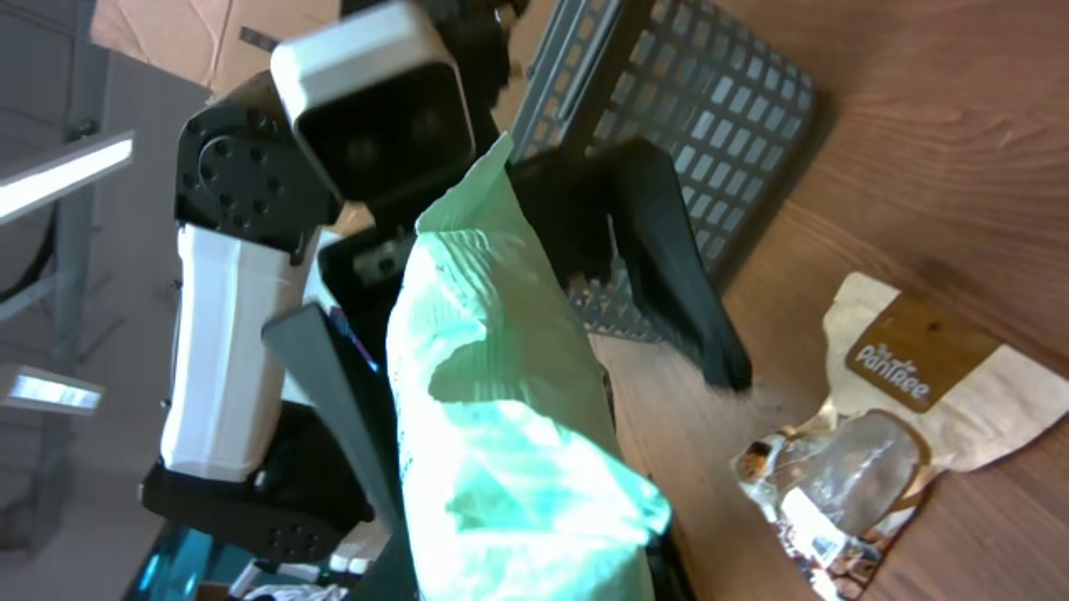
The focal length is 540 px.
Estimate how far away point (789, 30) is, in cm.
68.7
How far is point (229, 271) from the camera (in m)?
0.26
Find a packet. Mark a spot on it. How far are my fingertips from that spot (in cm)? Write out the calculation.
Where the fingertips would meet: pixel (529, 496), depth ≈ 9.5 cm
Packet: pixel (941, 401), depth ≈ 33.5 cm
Ahead = object depth − fingertip depth = 33.5 − 9.5 = 24.0 cm
Right of the fingertips ≈ 25.7 cm
Down from the fingertips ≈ 3.0 cm
Distance = √(ahead² + right² + down²) = √(24.0² + 25.7² + 3.0²) = 35.3 cm
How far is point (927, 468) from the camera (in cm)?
35.5
